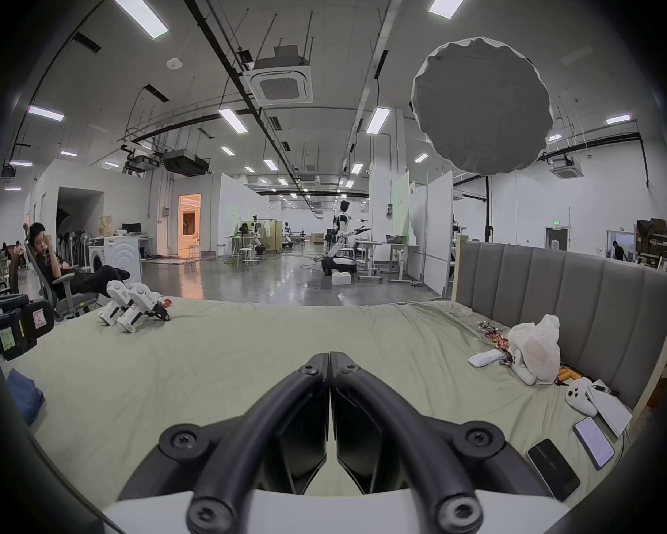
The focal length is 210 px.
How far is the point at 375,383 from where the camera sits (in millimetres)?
71

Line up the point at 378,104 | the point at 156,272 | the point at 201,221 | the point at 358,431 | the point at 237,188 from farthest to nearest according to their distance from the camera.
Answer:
the point at 237,188, the point at 201,221, the point at 378,104, the point at 156,272, the point at 358,431

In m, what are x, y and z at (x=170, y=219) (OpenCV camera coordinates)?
(-5.956, -1.724, 5.934)

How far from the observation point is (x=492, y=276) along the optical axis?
2.500 feet

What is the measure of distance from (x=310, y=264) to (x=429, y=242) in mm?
3210

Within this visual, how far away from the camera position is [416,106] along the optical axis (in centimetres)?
86.5

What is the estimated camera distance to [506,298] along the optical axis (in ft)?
2.193

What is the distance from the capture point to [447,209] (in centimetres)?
247.3

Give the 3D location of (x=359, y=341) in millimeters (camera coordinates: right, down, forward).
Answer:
(90, 253, 676)

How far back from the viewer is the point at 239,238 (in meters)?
6.055

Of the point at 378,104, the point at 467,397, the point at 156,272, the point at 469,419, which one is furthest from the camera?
the point at 378,104

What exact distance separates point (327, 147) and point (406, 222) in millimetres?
5182

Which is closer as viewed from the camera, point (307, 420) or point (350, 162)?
point (307, 420)

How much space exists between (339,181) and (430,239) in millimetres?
5181

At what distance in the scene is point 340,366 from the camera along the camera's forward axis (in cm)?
8.4

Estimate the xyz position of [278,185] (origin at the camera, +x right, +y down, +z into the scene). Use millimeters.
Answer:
(-2106, -3143, 7425)

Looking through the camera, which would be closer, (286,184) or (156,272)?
(156,272)

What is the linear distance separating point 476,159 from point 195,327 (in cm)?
163.5

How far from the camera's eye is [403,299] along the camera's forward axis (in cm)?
279.9

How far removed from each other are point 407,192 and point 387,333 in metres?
3.515

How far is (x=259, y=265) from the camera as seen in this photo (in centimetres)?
516.2

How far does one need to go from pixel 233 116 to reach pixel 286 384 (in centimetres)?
504.2

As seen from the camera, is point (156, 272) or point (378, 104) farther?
point (378, 104)
